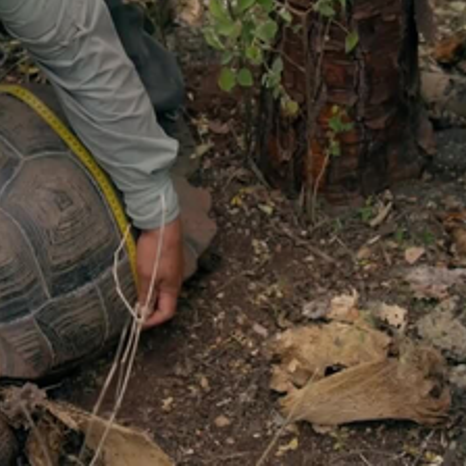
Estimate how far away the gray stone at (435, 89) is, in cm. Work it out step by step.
Edge pixels: (435, 71), (435, 104)
Actual size ≈ 10.6 cm
Size in pixels = 104 − 71 = 33 px
Focal length ≈ 1120 px
Depth = focal length × actual size ÷ size in pixels = 1120 × 10.6 ÷ 33 = 359.8 cm
